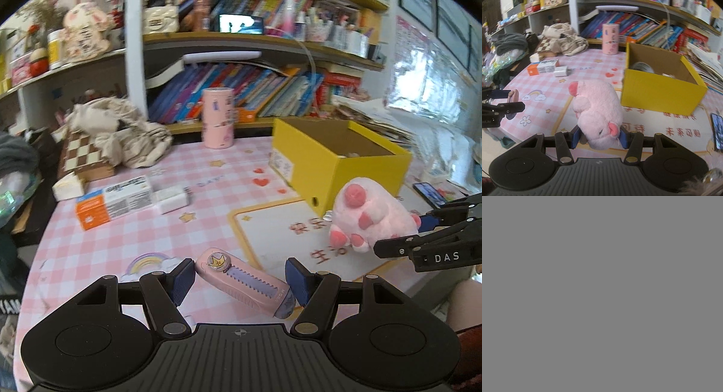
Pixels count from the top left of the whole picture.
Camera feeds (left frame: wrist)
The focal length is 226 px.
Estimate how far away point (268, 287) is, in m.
0.13
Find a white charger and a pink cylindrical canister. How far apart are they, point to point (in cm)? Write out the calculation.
White charger: pixel (172, 199), depth ≈ 36.8 cm
Pink cylindrical canister: pixel (217, 118), depth ≈ 54.7 cm
Difference across the image ≈ 22.3 cm
Depth difference = 54.7 - 36.8 = 17.9 cm
Distance = √(difference across the image² + depth difference²) = √(22.3² + 17.9²) = 28.6 cm
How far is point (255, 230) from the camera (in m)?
0.35
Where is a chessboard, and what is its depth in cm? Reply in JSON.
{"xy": [83, 157], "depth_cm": 42.7}
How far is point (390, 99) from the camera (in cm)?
113.6
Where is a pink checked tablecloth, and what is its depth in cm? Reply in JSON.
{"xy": [127, 241], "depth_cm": 31.6}
